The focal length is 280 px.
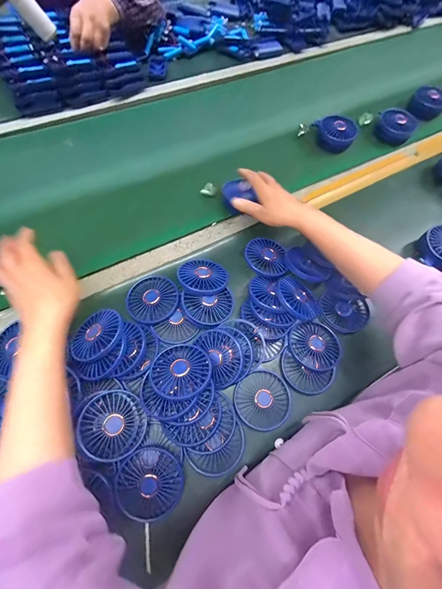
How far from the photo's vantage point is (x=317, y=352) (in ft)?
1.485

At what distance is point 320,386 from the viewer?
0.445m

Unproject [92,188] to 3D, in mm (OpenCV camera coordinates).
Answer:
(-315, -261, 677)

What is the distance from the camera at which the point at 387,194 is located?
65.7cm

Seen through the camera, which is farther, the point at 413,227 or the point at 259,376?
the point at 413,227

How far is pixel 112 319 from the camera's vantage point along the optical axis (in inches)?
16.90

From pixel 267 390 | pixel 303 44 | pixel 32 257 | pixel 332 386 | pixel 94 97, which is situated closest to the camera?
pixel 32 257

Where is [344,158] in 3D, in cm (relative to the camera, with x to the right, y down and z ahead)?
(29.4, -32.5, 65.7)

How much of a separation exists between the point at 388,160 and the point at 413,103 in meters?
0.239

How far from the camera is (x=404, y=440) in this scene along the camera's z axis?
0.636 feet

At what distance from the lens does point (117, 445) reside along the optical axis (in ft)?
1.226

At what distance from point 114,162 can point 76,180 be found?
0.101m

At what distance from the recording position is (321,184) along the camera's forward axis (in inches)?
24.13

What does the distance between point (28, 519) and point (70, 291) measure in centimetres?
23.1

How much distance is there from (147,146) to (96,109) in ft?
0.442

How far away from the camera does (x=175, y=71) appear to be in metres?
0.729

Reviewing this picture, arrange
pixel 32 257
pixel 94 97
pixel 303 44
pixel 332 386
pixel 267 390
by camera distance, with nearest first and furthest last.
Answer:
1. pixel 32 257
2. pixel 267 390
3. pixel 332 386
4. pixel 94 97
5. pixel 303 44

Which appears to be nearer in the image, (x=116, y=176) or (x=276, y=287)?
(x=276, y=287)

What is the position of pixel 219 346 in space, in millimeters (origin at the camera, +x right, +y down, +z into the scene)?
(-3, 81, 431)

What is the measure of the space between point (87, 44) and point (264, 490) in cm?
87.2

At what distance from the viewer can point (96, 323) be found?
427 millimetres

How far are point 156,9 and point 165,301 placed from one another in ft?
2.491
